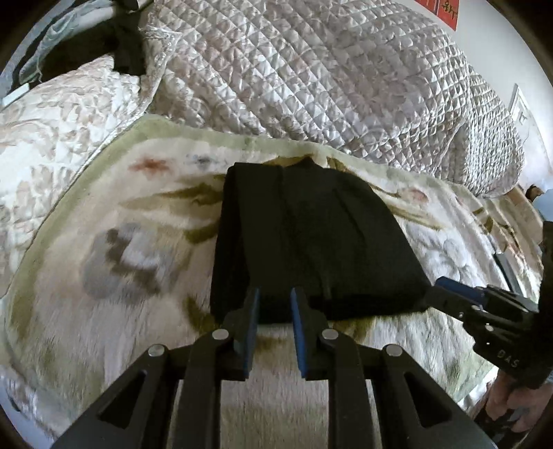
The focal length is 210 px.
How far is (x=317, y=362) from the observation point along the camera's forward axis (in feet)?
0.22

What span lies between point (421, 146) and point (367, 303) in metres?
0.54

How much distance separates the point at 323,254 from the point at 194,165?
0.730 ft

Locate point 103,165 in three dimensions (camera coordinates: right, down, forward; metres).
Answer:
(-0.235, -0.099, 0.213)

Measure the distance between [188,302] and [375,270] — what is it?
155mm

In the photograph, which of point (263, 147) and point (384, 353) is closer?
point (384, 353)

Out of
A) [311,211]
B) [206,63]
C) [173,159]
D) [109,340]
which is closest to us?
[109,340]

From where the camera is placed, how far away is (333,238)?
182 mm

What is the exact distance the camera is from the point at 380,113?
15.02 inches

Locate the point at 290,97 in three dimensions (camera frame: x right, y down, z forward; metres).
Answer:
(0.035, -0.289, 0.372)

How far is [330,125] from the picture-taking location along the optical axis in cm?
41.3

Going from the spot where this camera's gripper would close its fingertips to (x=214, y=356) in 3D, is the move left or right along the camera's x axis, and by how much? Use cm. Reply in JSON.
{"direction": "left", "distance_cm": 2.1}

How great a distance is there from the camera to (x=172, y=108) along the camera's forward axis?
35.8 cm

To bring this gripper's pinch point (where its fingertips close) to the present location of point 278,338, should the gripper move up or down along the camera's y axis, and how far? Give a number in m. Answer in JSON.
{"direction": "down", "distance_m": 0.041}

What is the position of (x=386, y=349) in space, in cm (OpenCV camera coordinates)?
(4.4, 4.3, 6.6)

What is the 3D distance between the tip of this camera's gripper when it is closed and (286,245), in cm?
4.8

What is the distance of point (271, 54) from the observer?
31.7 cm

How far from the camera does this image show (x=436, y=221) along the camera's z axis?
1.047 feet

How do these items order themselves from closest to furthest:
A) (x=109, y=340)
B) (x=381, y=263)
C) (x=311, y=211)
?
(x=109, y=340) < (x=381, y=263) < (x=311, y=211)

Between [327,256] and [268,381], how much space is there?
0.11 m

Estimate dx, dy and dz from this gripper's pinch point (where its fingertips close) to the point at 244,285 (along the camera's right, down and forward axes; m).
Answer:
(-0.020, -0.001, 0.015)

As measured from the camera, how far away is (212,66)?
12.31 inches

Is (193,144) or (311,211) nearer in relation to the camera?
(311,211)

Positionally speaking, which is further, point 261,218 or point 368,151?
point 368,151

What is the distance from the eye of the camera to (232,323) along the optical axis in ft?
0.29

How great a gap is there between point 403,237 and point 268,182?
170 millimetres

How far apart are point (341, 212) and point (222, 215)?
12.1 centimetres
